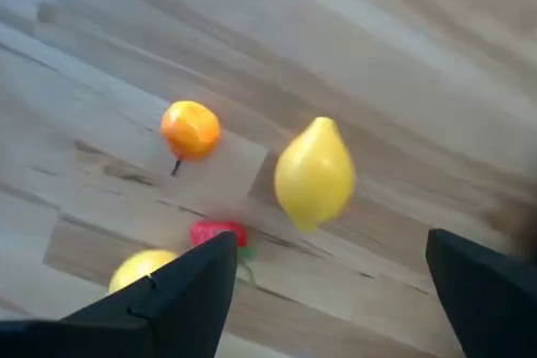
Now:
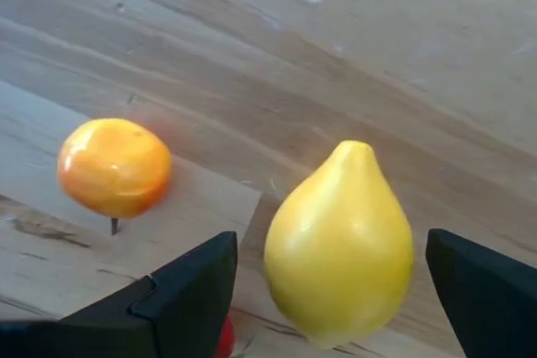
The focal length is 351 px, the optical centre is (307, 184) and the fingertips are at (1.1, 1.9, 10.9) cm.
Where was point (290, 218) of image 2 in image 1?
[290, 157]
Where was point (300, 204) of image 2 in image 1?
[295, 150]
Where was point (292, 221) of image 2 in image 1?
[291, 159]
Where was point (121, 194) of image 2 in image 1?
[198, 141]
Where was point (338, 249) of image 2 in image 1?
[314, 173]
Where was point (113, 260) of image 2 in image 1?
[170, 194]
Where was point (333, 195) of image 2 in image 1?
[313, 145]
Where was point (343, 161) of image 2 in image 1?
[318, 127]
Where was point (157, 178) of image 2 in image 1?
[216, 135]
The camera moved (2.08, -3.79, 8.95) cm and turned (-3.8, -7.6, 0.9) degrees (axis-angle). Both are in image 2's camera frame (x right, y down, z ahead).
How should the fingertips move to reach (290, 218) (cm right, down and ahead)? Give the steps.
Match in image 1: (290, 157)
Lens distortion: small
Without the rotation = (290, 157) rotated by (3.8, 7.6, -0.9) degrees = (336, 133)
Parallax in y = 133 − 218 = -85 px
Pixels from centre = 133 − 184 = -51 px
Depth = (focal length × move down − pixels from centre × move ahead) / parallax = (351 × (-3.79) − (-51) × 8.95) / (-85) = (-1330.29 − (-456.45)) / (-85) = -873.84 / (-85) = 10.3 cm
Right of the camera = (x − centre x) × depth / focal length = (290 − 307) × 10.3 / 351 = -0.5 cm
Down from the camera = (y − centre y) × depth / focal length = (218 − 184) × 10.3 / 351 = 1.0 cm
Offset = (right, down, depth) − fingertips = (-0.5, 1.0, 10.3) − (1.1, 1.9, 10.9) = (-1.6, -0.9, -0.6) cm
If I closed now, would that point be between the fingertips? maybe
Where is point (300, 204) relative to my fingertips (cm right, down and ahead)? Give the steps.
Match in image 1: (295, 150)
Lens distortion: small
Without the rotation = (295, 150) rotated by (3.8, 7.6, -0.9) degrees = (341, 126)
Parallax in y = 126 − 204 = -78 px
Pixels from centre = 126 − 184 = -58 px
Depth = (focal length × move down − pixels from centre × move ahead) / parallax = (351 × (-3.79) − (-58) × 8.95) / (-78) = (-1330.29 − (-519.1)) / (-78) = -811.19 / (-78) = 10.4 cm
Right of the camera = (x − centre x) × depth / focal length = (300 − 307) × 10.4 / 351 = -0.2 cm
Down from the camera = (y − centre y) × depth / focal length = (204 − 184) × 10.4 / 351 = 0.6 cm
Offset = (right, down, depth) − fingertips = (-0.2, 0.6, 10.4) − (1.1, 1.9, 10.9) = (-1.3, -1.3, -0.5) cm
If I closed now, would that point be between the fingertips? maybe
